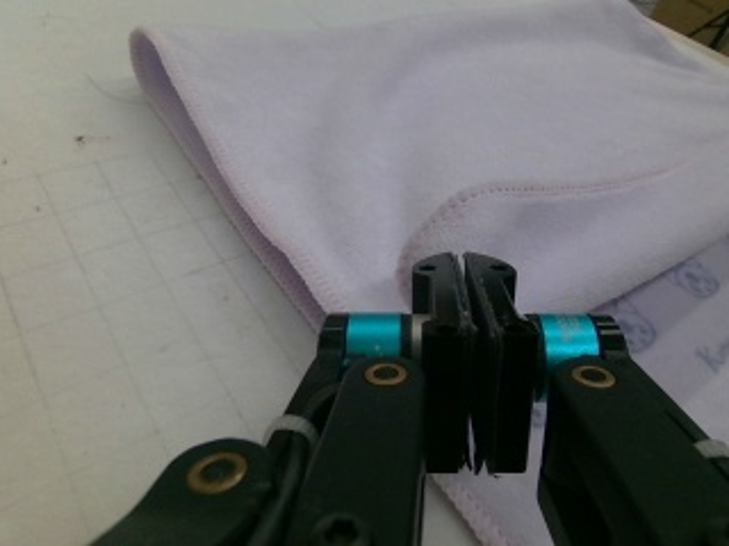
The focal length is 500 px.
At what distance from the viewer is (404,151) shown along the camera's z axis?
216 millimetres

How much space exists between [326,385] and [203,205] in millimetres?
136

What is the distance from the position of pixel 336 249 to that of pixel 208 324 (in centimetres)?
4.7

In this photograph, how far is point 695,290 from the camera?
199mm

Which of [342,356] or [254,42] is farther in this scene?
[254,42]

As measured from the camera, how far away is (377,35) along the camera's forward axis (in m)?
0.276

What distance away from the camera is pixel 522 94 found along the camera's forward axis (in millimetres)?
268

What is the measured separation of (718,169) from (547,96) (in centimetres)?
9.9

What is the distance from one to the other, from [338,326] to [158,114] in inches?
7.26

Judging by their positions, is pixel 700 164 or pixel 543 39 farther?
pixel 543 39

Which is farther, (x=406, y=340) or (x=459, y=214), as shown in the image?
(x=459, y=214)

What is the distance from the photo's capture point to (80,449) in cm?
12.8

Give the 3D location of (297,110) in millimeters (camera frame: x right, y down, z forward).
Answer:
(-29, -73, 224)

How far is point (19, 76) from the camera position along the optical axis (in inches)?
9.36

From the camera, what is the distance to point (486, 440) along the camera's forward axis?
0.269 ft

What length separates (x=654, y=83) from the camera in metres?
0.314

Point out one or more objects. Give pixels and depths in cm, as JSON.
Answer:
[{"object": "hemmed towel", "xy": [474, 126], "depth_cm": 23.7}]

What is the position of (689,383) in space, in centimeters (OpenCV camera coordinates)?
(11.5, 3.9, 16.4)
